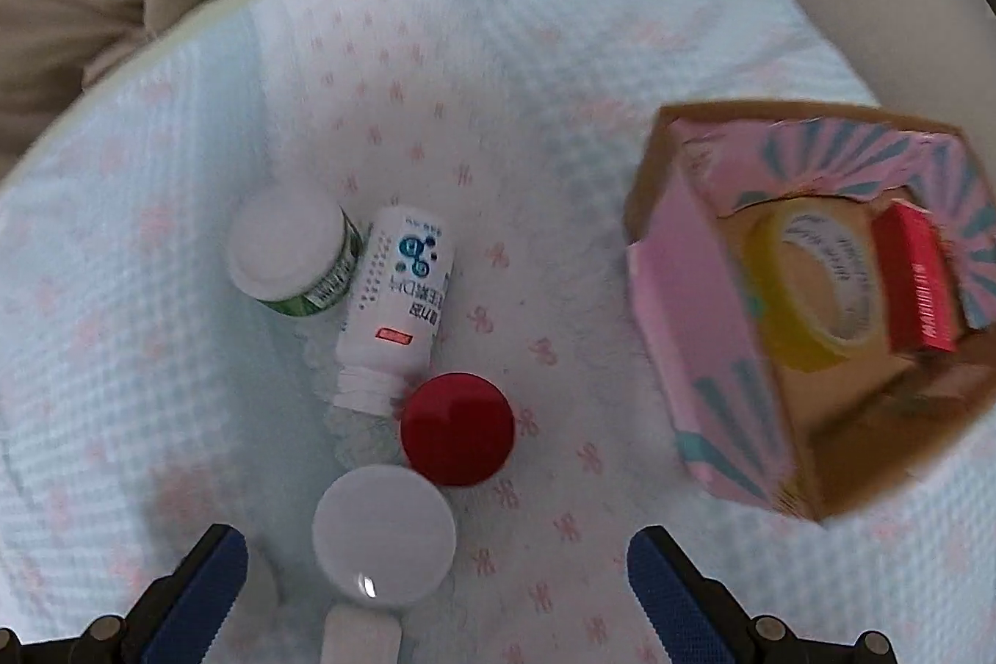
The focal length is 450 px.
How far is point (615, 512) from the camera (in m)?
0.20
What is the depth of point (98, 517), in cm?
24.5
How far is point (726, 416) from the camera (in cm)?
15.8
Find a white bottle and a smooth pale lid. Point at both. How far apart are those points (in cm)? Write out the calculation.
White bottle: pixel (403, 273), depth: about 20.7 cm
Smooth pale lid: pixel (383, 525), depth: about 19.3 cm
Difference across the image: about 11.5 cm
Depth difference = 20.7 - 19.3 = 1.4 cm
Straight-line distance = sqrt(difference across the image^2 + depth difference^2) = sqrt(11.5^2 + 1.4^2) = 11.6 cm
